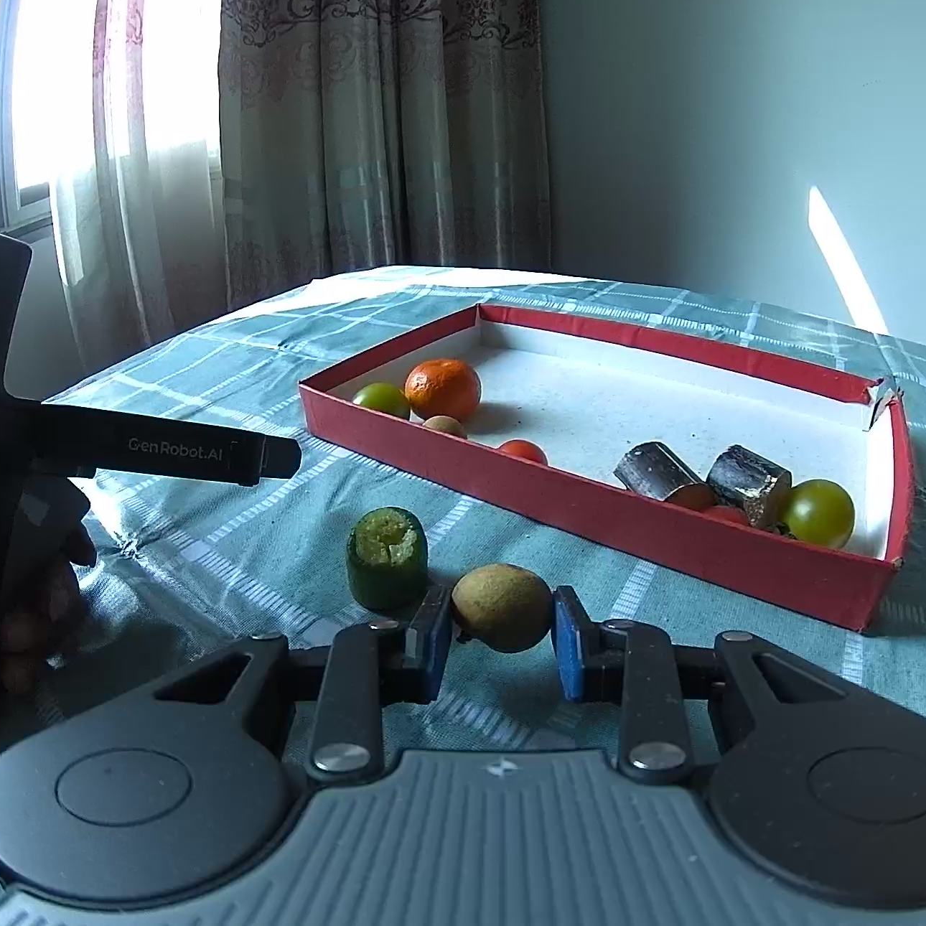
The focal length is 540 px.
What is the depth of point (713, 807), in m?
0.046
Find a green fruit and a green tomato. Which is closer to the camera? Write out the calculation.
Green fruit: pixel (504, 606), depth ≈ 12.7 cm
Green tomato: pixel (819, 512), depth ≈ 18.7 cm
Depths: 12.7 < 18.7
Closer to the camera: green fruit
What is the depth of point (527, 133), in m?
1.187
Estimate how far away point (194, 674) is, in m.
0.072
